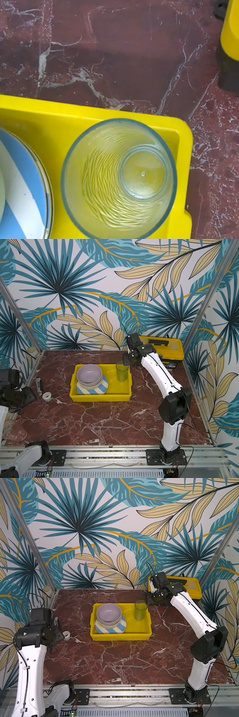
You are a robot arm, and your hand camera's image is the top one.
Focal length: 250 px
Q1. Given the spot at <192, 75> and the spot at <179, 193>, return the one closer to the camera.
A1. Between the spot at <192, 75> and the spot at <179, 193>, the lens is nearest to the spot at <179, 193>.

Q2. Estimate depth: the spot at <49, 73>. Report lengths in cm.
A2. Relative to the camera, the spot at <49, 73> sits at a depth of 37.0 cm.

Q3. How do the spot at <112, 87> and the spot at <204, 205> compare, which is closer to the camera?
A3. Looking at the spot at <112, 87> and the spot at <204, 205>, the camera sits closer to the spot at <204, 205>.

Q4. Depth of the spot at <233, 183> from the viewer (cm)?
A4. The z-distance from the camera to the spot at <233, 183> is 29.0 cm.

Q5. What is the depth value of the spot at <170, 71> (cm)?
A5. The z-distance from the camera to the spot at <170, 71> is 33.2 cm.

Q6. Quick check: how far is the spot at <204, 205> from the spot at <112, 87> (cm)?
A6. The segment joining the spot at <204, 205> and the spot at <112, 87> has a length of 18.6 cm.

